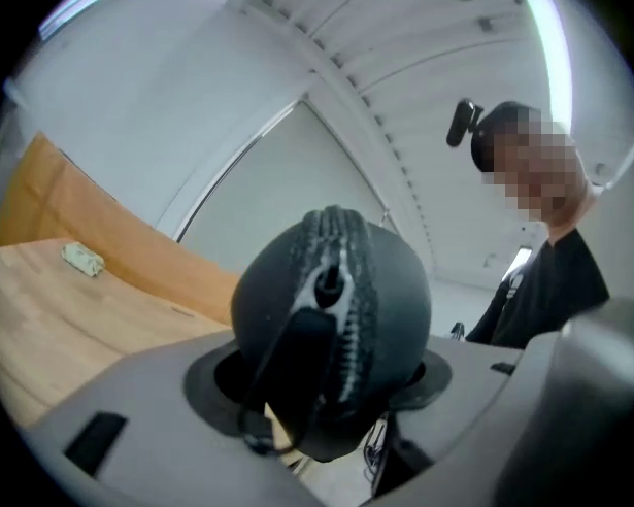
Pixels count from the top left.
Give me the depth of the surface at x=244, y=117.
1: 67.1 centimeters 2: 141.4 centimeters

1

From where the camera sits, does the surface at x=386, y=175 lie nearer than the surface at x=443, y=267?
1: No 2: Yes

2

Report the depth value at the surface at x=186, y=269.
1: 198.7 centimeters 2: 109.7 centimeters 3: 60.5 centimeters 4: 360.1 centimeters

3

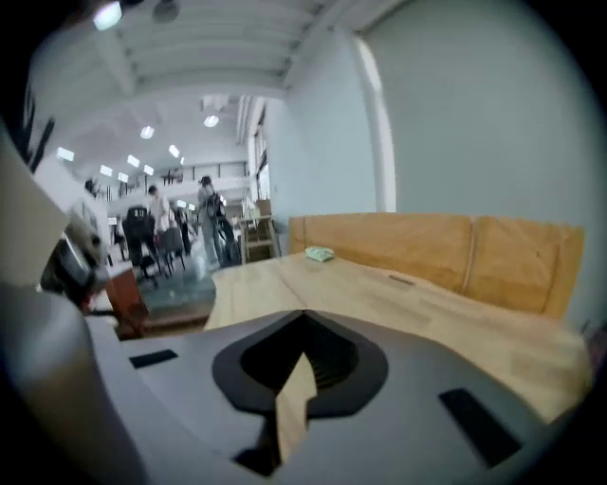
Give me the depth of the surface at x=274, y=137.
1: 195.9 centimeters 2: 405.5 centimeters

1

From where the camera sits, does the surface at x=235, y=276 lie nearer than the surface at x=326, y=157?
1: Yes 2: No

1

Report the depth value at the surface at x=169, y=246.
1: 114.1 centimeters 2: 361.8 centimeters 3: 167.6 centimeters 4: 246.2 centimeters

3

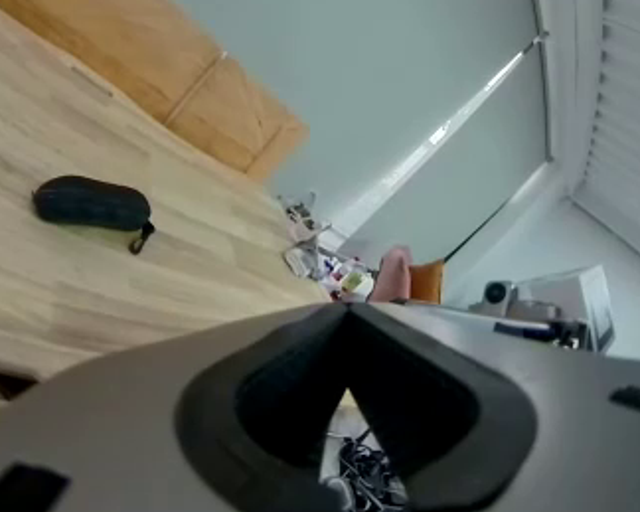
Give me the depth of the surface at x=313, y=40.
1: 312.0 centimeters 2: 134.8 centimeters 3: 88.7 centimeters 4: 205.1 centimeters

3

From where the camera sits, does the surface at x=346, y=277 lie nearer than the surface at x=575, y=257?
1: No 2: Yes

2

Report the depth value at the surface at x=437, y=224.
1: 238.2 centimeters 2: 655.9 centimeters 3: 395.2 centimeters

1

